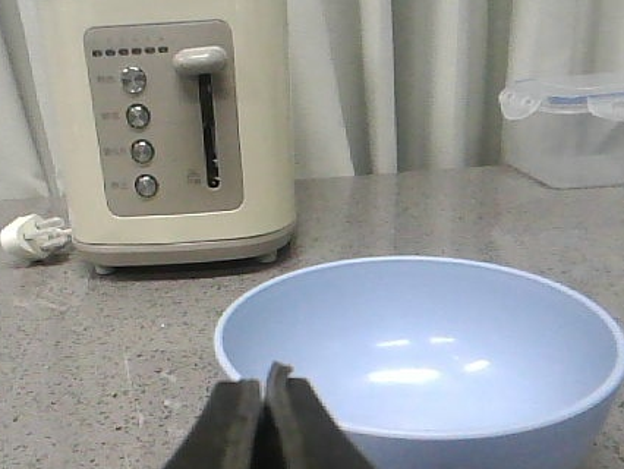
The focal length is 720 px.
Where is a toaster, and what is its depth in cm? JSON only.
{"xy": [166, 57], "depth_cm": 40.7}
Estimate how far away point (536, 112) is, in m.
0.598
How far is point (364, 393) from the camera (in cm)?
29.4
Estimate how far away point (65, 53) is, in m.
0.411
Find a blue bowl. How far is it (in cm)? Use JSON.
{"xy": [472, 374], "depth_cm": 29.1}
